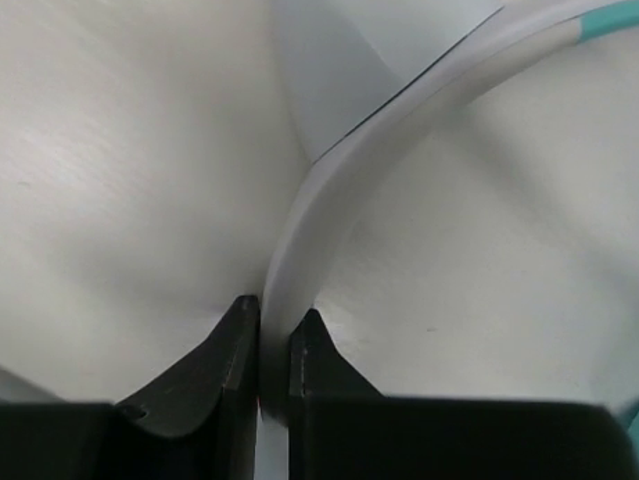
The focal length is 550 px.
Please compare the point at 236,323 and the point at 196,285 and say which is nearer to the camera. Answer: The nearer one is the point at 236,323.
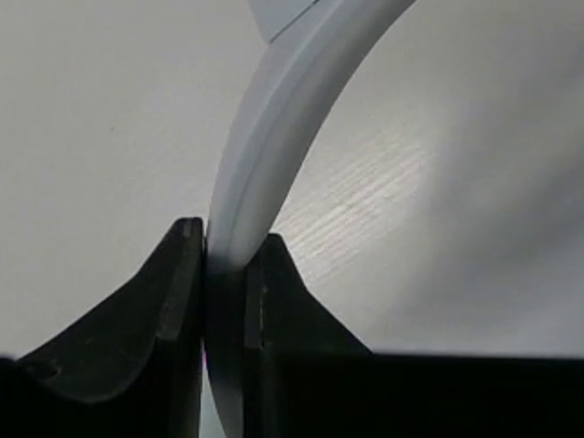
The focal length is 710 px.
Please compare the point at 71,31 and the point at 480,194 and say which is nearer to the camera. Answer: The nearer one is the point at 480,194.
